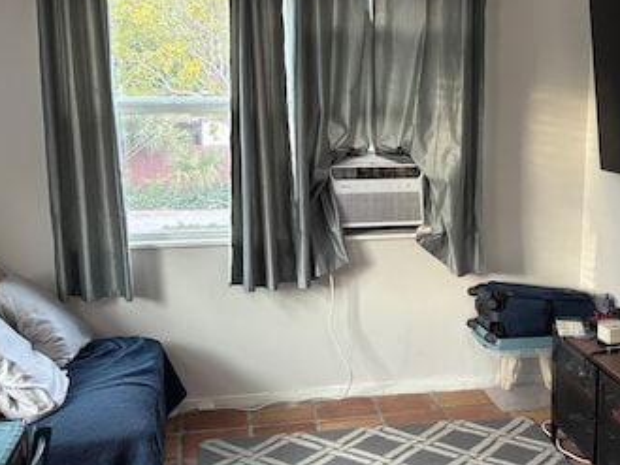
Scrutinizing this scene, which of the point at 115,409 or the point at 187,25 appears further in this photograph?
the point at 187,25

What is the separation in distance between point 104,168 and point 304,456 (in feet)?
4.79

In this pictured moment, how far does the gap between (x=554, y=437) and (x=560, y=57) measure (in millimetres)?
1758

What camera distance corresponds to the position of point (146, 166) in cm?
396

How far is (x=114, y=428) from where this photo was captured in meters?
2.99

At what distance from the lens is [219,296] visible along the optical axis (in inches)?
159

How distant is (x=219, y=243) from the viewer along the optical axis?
4.00m

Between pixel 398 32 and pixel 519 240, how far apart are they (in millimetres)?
1151

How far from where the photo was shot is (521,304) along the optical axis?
149 inches

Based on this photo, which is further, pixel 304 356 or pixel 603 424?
pixel 304 356

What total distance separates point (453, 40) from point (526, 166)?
72cm

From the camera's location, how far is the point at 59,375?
3.31m

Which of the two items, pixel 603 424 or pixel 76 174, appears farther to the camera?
pixel 76 174

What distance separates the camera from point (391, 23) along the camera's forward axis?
382cm

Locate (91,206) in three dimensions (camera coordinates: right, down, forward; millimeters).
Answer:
(-908, -109, 3794)

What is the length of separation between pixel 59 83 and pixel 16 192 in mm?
517

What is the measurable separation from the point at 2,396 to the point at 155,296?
100cm

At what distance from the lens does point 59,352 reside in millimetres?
3584

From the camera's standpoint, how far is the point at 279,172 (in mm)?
3846

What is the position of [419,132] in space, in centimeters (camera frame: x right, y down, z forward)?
(50, -45, 392)

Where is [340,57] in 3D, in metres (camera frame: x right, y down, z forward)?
(0.14, -0.76, 3.82)
